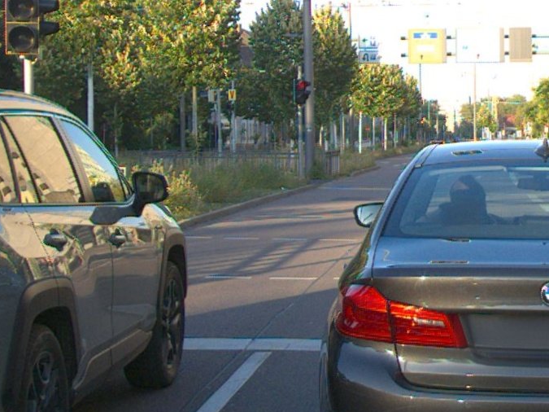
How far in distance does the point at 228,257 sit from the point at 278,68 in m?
36.0

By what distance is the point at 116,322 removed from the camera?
6.63 meters

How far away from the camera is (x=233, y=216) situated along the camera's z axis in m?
24.2

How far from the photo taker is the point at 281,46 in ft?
170

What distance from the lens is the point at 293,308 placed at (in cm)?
1169

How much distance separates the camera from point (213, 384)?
8200mm

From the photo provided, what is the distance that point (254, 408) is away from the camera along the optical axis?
298 inches

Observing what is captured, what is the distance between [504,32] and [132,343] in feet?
225

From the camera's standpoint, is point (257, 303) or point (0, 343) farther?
point (257, 303)

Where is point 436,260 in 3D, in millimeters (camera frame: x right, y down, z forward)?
(588, 194, 4781)

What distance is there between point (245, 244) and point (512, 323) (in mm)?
13708

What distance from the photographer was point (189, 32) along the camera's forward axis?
114ft

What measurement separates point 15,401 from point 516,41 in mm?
70375

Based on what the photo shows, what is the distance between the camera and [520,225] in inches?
194

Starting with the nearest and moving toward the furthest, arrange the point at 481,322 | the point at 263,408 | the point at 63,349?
the point at 481,322
the point at 63,349
the point at 263,408

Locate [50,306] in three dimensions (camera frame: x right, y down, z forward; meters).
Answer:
(-0.87, 0.37, 5.41)

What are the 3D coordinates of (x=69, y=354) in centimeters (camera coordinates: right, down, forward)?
(-86, 60, 587)

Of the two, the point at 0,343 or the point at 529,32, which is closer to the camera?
the point at 0,343

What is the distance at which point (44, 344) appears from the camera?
5496mm

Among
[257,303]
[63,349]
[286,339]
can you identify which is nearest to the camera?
[63,349]

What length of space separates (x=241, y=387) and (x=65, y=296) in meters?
2.75

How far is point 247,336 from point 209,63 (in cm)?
2592

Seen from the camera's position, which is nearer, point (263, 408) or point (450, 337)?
point (450, 337)
